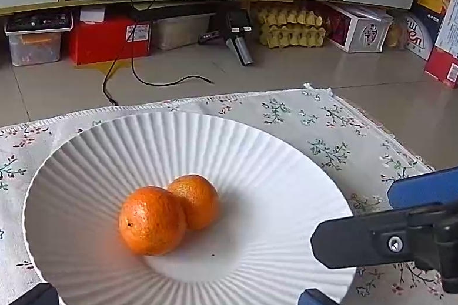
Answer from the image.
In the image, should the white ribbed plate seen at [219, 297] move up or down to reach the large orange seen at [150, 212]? up
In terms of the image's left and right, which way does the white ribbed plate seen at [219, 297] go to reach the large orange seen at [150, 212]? left
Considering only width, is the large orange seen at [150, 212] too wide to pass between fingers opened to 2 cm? yes
